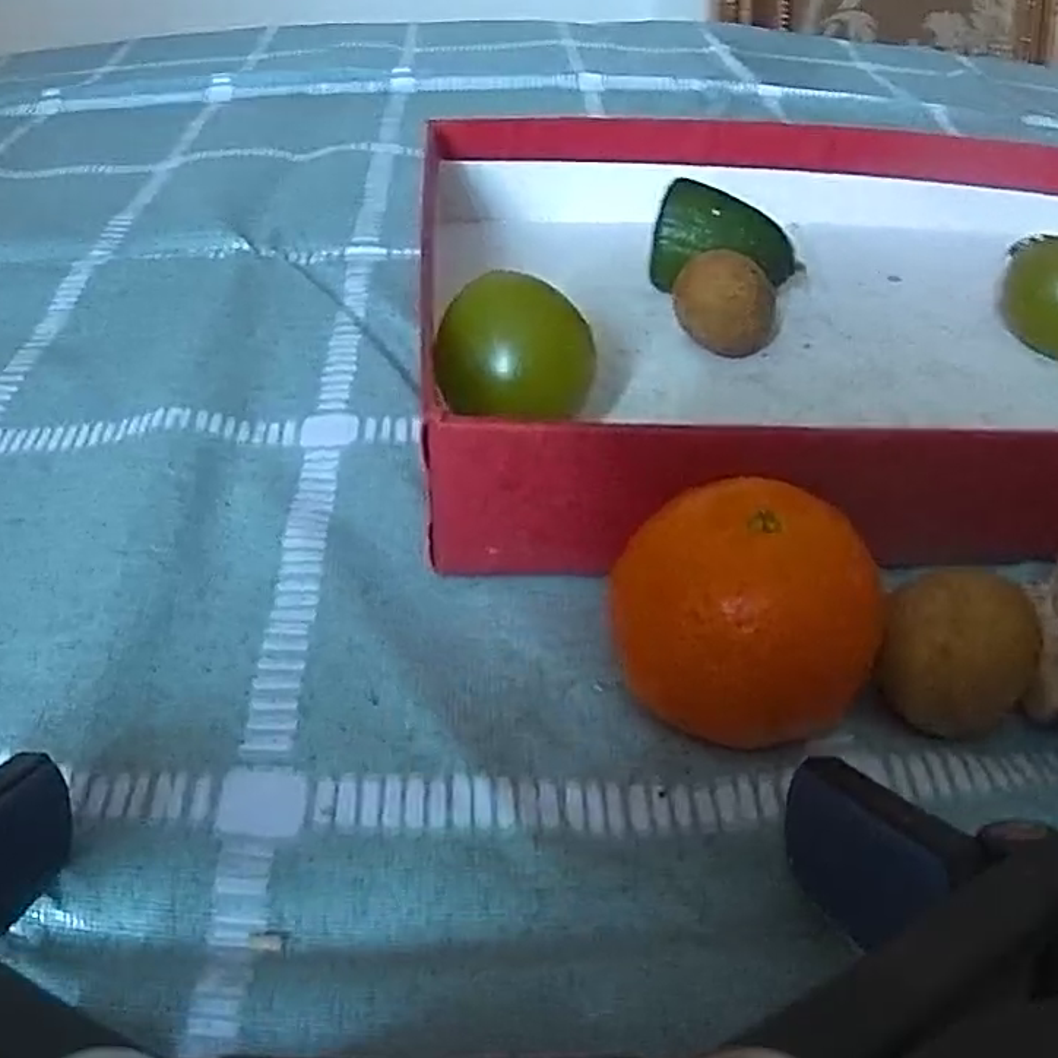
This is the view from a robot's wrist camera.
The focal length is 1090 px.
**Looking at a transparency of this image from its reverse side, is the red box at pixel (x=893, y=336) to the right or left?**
left

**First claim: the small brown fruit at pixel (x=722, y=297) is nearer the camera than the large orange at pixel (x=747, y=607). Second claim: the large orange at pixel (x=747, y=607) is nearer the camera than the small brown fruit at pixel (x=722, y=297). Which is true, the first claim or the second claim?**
the second claim

